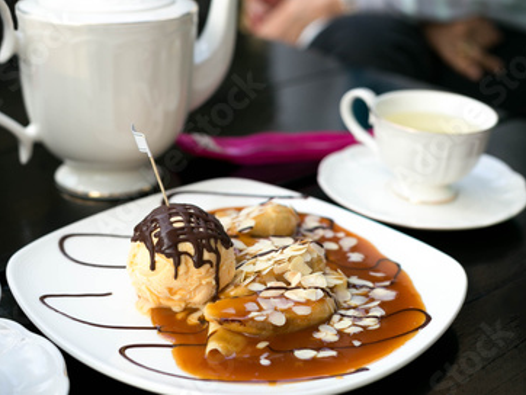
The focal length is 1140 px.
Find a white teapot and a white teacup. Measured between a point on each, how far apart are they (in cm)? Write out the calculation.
White teapot: pixel (105, 67), depth ~ 75.6 cm
White teacup: pixel (423, 138), depth ~ 77.3 cm
Difference in the image plane ~ 22.0 cm
Depth difference = 77.3 - 75.6 = 1.7 cm
Total distance = sqrt(difference in the image plane**2 + depth difference**2) = sqrt(22.0**2 + 1.7**2) = 22.1 cm
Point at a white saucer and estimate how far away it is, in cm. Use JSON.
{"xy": [390, 208], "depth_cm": 78.8}
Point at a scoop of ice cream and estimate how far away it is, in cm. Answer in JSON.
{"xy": [179, 257], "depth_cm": 63.9}
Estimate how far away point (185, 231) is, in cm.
64.6
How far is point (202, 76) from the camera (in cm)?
83.1
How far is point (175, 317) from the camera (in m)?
0.644
